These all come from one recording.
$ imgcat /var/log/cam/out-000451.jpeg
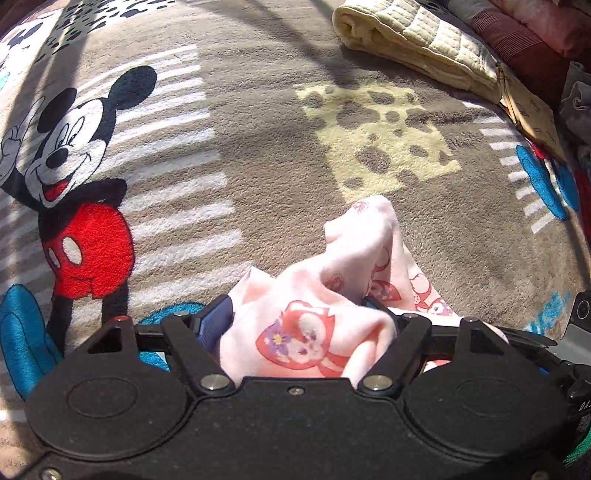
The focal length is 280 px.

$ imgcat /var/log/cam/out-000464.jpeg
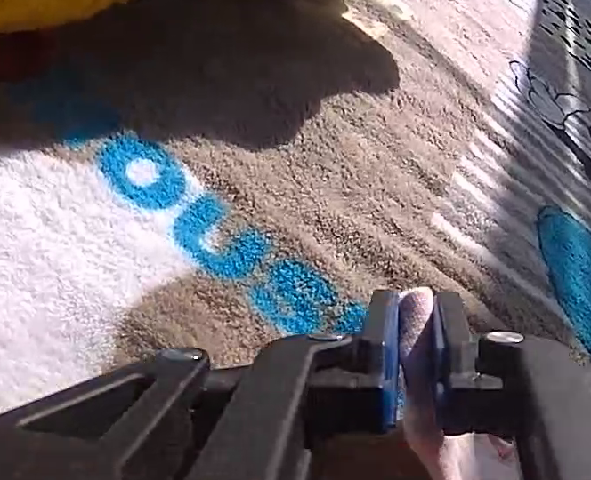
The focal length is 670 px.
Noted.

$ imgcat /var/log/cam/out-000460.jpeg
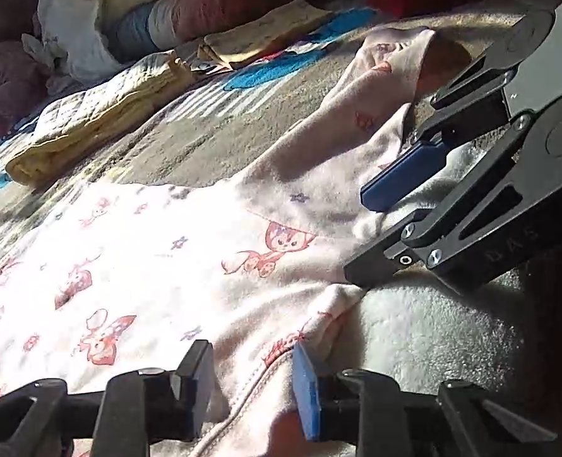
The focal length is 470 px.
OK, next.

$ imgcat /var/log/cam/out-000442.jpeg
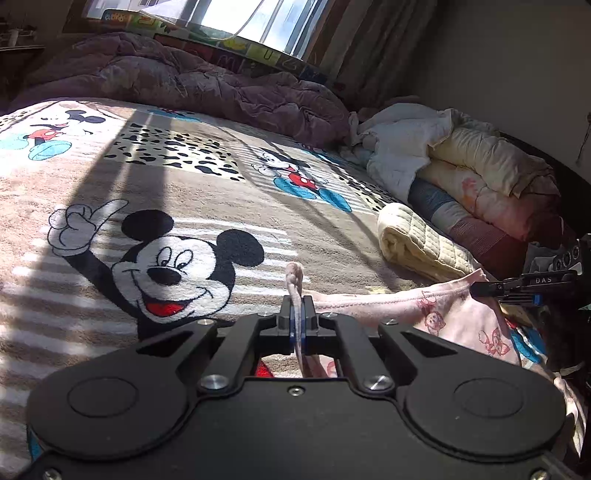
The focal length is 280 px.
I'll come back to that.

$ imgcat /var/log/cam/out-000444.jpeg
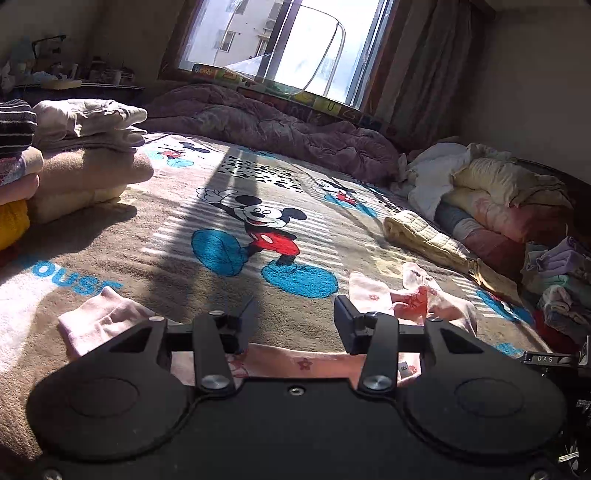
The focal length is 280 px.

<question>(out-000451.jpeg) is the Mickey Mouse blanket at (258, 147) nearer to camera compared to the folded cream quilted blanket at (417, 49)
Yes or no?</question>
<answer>yes</answer>
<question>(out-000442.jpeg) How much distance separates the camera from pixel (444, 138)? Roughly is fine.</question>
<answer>32 inches from the camera.</answer>
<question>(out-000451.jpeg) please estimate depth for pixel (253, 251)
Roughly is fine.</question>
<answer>Pixel (253, 251) sits about 7 inches away.</answer>
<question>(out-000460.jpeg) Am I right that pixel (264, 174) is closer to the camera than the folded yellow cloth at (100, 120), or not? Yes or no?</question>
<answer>yes</answer>
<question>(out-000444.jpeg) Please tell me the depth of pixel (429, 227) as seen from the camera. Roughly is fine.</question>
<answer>It's roughly 29 inches from the lens.</answer>
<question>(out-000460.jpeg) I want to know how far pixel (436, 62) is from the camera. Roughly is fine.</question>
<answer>Roughly 14 inches.</answer>
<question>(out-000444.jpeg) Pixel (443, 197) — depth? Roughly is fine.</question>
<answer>42 inches from the camera.</answer>
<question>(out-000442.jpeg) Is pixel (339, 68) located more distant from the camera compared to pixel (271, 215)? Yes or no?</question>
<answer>yes</answer>
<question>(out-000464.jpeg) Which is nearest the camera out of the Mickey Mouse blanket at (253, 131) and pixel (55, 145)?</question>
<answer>Pixel (55, 145), I think.</answer>
